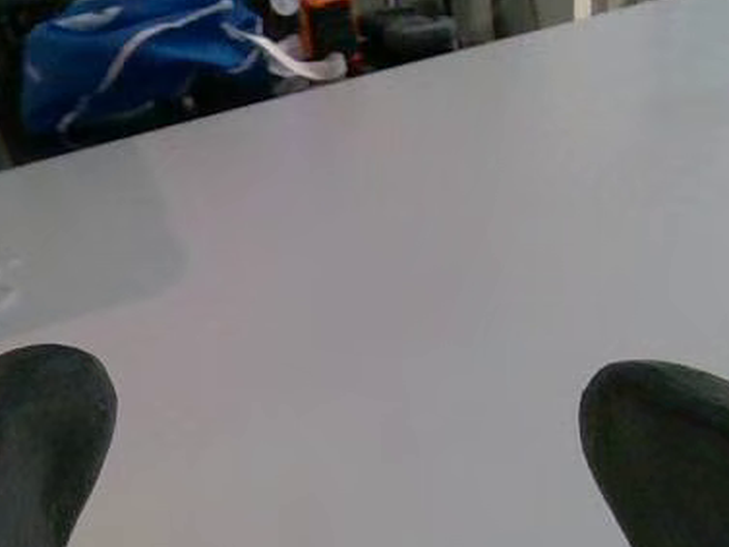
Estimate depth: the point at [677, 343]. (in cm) 37.2
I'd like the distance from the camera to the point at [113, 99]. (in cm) 88.1
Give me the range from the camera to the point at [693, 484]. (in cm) 8.3
